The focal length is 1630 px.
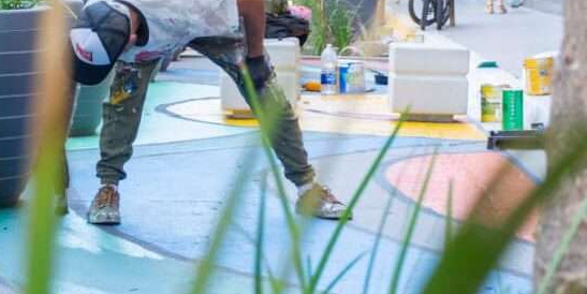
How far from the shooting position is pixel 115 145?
21.2 ft

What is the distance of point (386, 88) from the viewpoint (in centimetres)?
1190

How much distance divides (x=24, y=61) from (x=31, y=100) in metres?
0.16

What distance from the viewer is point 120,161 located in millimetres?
6410

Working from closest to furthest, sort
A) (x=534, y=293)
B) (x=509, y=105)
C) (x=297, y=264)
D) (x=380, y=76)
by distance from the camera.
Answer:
(x=297, y=264)
(x=534, y=293)
(x=509, y=105)
(x=380, y=76)

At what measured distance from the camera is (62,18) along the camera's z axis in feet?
3.25

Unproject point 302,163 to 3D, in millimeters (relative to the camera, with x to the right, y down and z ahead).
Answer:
(33, 65, 6423)

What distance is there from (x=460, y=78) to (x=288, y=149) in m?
3.52

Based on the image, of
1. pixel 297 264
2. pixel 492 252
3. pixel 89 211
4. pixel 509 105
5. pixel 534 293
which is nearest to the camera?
pixel 492 252

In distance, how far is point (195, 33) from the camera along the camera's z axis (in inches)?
242

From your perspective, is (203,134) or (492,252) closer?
(492,252)

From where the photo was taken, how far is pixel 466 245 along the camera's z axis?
598 millimetres

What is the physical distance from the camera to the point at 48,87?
0.81 meters

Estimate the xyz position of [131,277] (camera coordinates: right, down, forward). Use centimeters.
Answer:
(-52, 42, 521)

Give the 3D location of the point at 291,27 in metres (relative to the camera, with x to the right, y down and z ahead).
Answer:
(-0.01, -0.49, 6.59)

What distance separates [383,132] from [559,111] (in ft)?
25.1

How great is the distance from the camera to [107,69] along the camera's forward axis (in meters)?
6.06

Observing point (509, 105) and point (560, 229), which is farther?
point (509, 105)

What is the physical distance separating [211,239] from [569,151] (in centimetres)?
23

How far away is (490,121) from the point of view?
9468mm

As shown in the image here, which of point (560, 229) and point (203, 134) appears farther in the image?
point (203, 134)

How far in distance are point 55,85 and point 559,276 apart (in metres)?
1.05

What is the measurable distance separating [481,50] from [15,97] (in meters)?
9.33
